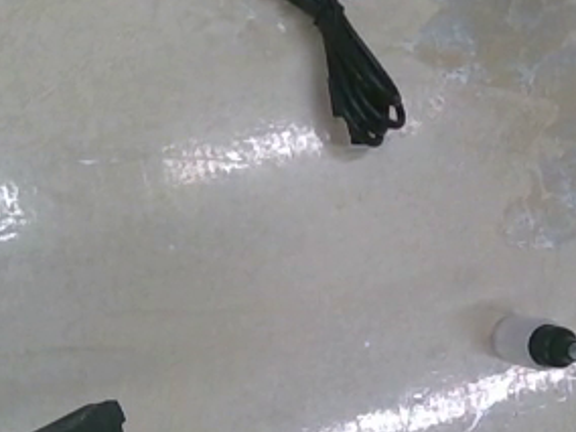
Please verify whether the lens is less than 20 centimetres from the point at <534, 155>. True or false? false
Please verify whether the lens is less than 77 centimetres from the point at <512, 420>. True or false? true
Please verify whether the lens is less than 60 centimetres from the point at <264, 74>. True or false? true
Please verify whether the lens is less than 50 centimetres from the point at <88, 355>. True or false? true
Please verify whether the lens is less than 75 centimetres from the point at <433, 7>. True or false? true
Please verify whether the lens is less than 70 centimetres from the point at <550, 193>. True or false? true
